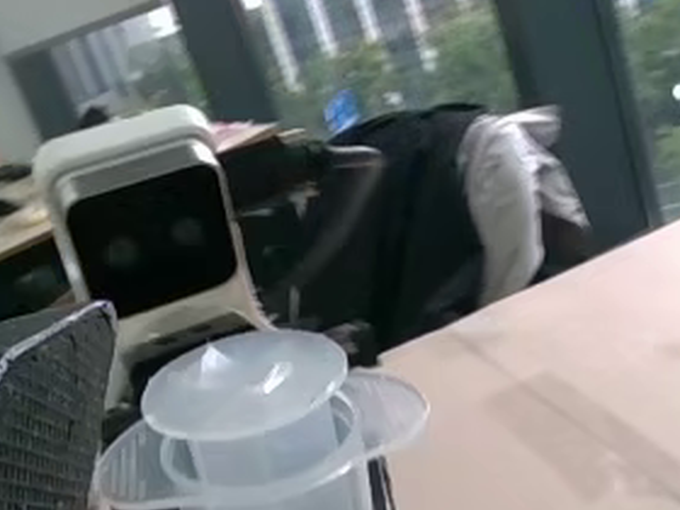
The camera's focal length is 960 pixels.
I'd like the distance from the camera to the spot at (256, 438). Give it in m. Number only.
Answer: 0.177
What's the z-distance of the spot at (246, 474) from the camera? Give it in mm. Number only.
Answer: 181
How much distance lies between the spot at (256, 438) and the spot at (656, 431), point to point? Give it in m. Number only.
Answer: 0.417
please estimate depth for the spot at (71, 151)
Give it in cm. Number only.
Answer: 24.8
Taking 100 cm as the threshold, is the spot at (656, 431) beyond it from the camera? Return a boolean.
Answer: False
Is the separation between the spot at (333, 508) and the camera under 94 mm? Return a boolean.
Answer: False
